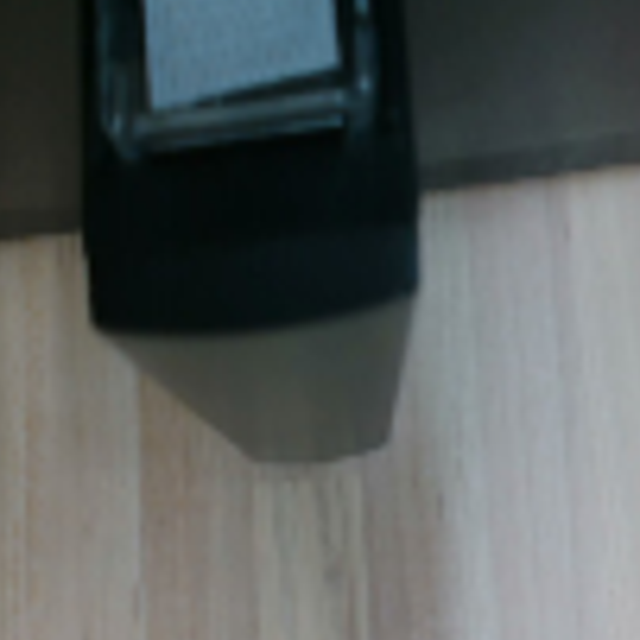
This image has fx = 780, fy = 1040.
Tell me the distance from the viewpoint to pixel (x=22, y=300).
(A) 18 inches
(B) 5 inches
(C) 9 inches
(D) 34 inches
C
Pixel (x=332, y=510) is less than 20 inches from camera, true?
(A) Yes
(B) No
A
Estimate the distance between the camera and pixel (x=624, y=237).
(A) 9 inches
(B) 6 inches
A
How much distance separates the camera from pixel (x=605, y=605)?
(A) 9 inches
(B) 4 inches
A
